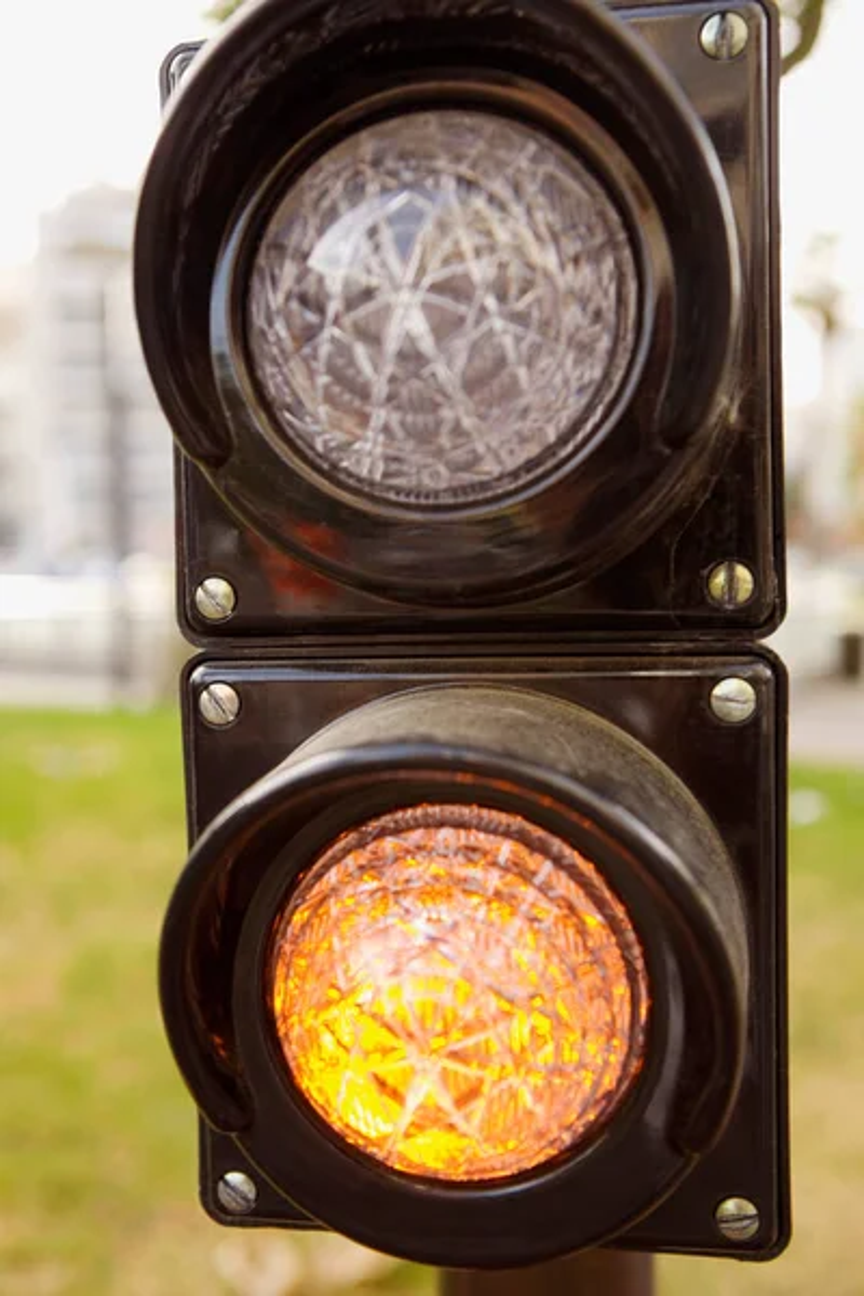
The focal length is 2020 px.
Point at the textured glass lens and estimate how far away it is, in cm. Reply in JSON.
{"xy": [441, 309], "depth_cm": 51.8}
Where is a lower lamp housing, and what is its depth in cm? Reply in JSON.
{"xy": [487, 953], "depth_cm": 49.3}
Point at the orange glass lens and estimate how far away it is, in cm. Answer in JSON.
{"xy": [459, 992], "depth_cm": 49.3}
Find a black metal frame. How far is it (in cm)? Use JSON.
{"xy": [633, 711], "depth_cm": 55.4}
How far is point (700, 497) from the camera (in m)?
0.548
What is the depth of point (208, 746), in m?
0.582
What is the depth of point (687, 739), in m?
0.554
